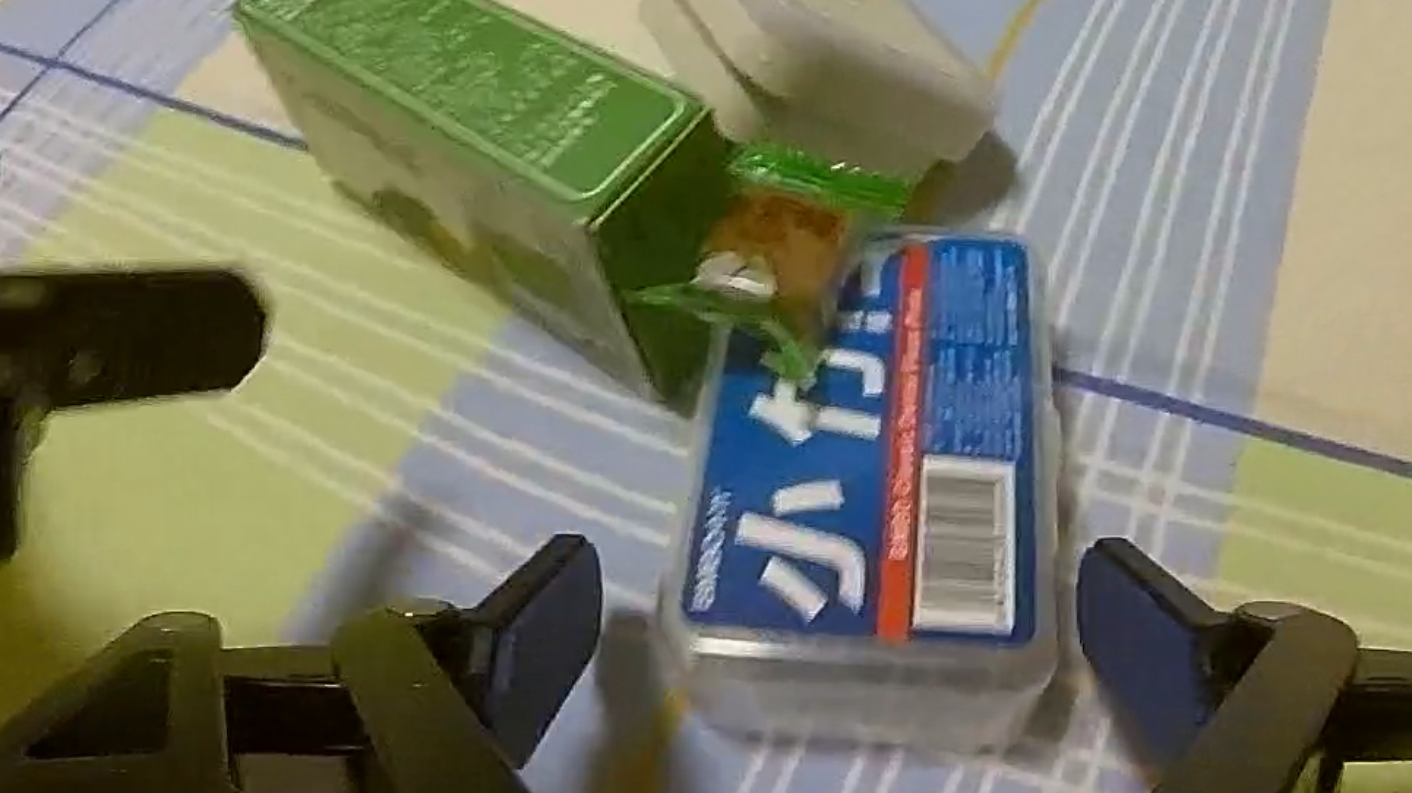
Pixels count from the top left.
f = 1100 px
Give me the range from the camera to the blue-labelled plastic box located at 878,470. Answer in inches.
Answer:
6.1
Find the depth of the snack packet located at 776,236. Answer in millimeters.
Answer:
168
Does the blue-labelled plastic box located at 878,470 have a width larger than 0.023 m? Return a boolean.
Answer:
true
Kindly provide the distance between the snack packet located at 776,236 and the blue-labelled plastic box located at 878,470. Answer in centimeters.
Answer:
3.9
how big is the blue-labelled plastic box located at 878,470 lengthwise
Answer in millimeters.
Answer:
79
